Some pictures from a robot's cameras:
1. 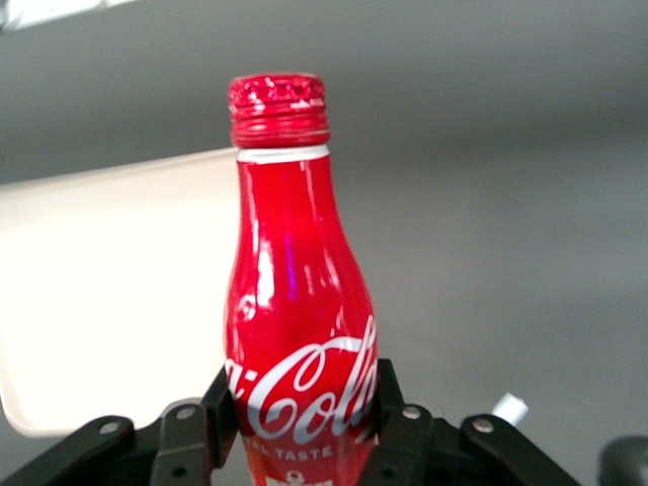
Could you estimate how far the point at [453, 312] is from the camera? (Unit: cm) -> 35.4 cm
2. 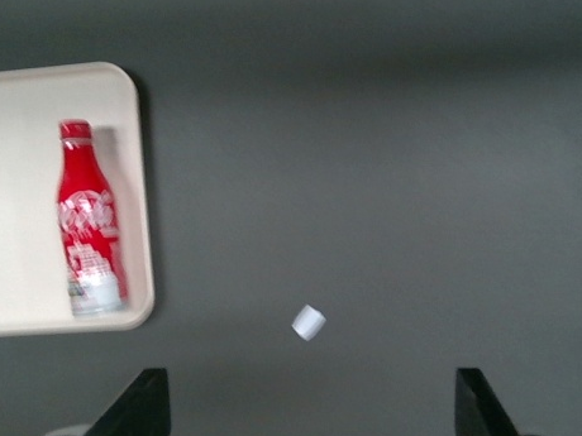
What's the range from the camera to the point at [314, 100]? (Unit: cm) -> 48.8 cm
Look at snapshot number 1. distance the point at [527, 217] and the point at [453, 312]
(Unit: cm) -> 10.5 cm
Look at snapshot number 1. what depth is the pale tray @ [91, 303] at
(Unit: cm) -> 41.0 cm
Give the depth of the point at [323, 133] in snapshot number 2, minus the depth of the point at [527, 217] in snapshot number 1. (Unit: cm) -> 15.1 cm
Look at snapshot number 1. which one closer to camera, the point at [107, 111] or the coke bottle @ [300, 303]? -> The coke bottle @ [300, 303]
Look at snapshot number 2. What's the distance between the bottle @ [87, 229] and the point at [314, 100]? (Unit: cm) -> 25.4 cm
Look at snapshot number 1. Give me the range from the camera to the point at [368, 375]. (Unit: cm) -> 11.8 cm
